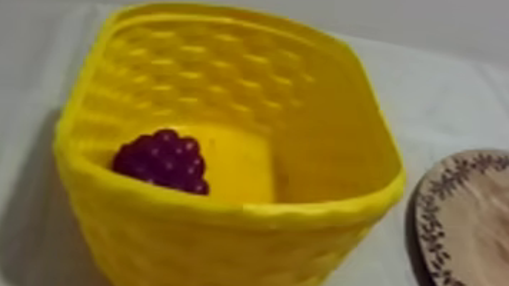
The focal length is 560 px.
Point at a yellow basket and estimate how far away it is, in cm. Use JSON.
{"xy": [123, 219], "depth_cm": 27.0}
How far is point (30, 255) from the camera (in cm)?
35.9
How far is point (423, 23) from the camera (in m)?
0.669
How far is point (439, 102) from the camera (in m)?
0.590
